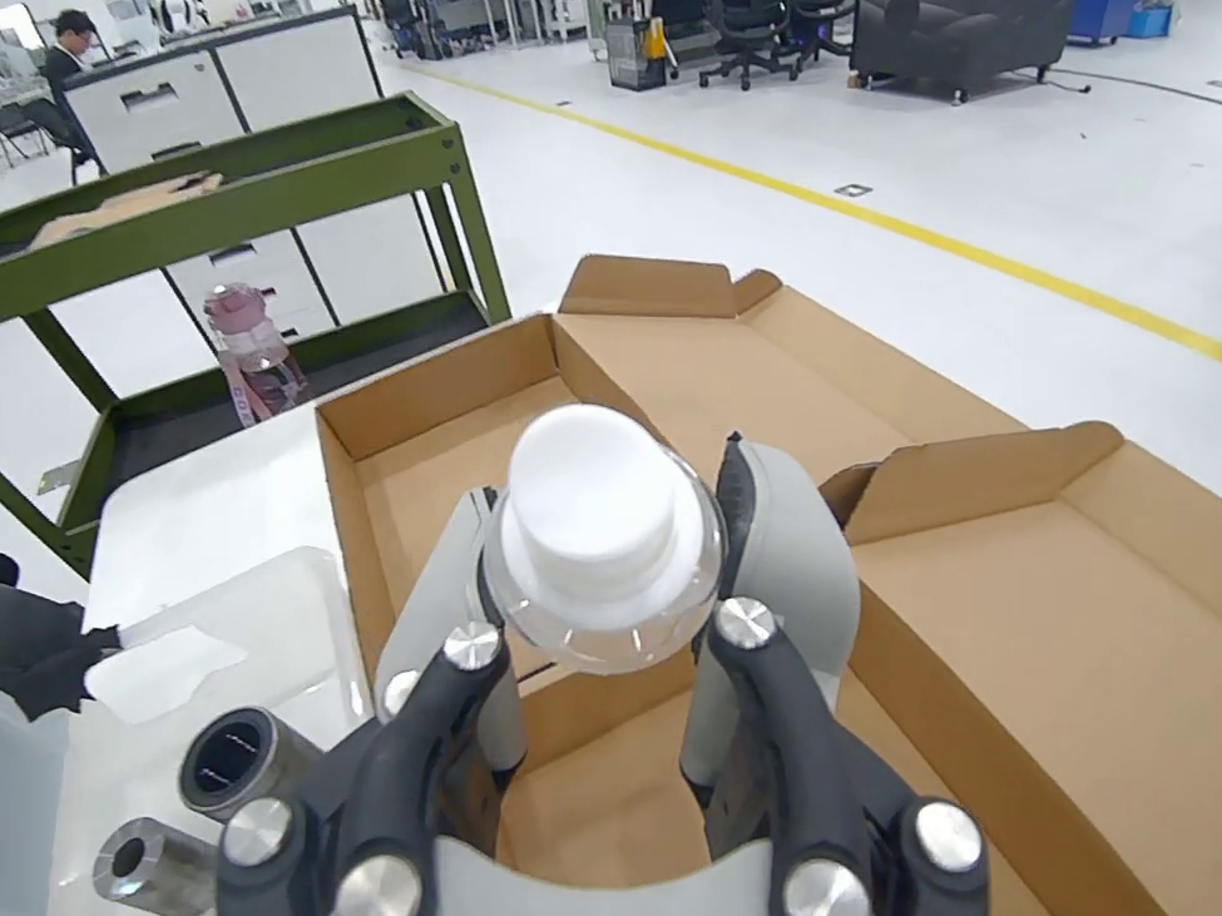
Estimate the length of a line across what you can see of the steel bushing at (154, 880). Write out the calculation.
Actual span ≈ 4.1 cm
Edges: (144, 911), (172, 827)
Apparent span = sqrt((172 - 144)^2 + (911 - 827)^2) = 89 px
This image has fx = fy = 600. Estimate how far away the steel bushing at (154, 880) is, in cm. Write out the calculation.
Distance = focal length * actual span / apparent span = 600 * 4.1 / 89 = 27.6 cm
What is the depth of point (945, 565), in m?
0.312
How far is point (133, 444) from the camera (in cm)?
95.3
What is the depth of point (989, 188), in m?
2.181
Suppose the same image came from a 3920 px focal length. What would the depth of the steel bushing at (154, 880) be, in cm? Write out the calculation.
Distance = focal length * actual span / apparent span = 3920 * 4.1 / 89 = 180.6 cm
